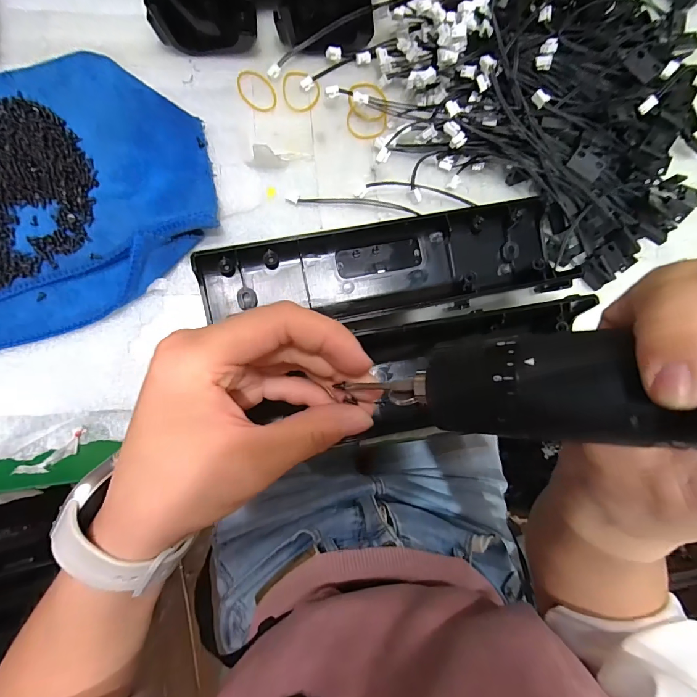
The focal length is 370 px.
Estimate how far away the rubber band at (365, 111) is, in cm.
28.1
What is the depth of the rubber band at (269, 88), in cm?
27.1
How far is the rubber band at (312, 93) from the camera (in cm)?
27.6
